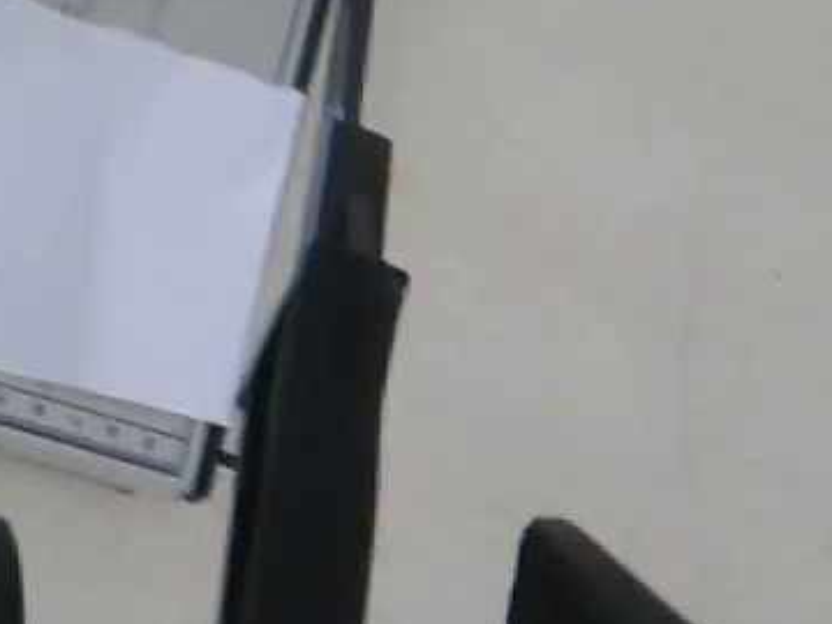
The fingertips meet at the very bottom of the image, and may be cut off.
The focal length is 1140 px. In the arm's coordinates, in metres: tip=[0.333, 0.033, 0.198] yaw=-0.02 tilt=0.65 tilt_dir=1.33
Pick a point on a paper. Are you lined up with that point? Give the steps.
Paper: pixel (33, 192)
Going straight down, the gripper lands at: (197, 609)
Error right in the picture: about -0.034 m
Error up in the picture: about 0.111 m
Picture right, in the arm's axes = (cos(yaw), sin(yaw)) = (cos(-0.02), sin(-0.02)) = (1.000, -0.020)
Picture up, in the arm's axes = (-sin(yaw), cos(yaw)) = (0.020, 1.000)
Move = error right * picture right + error up * picture up = -0.034 * (1.000, -0.020) + 0.111 * (0.020, 1.000) = (-0.032, 0.112) m
Target = tip + move = (0.333, 0.033) + (-0.032, 0.112) = (0.301, 0.145) m
Length of the move = sqrt((-0.032)^2 + 0.112^2) = 0.116 m
Lined up (within 0.02 m)? 0.116 >= 0.02, so no
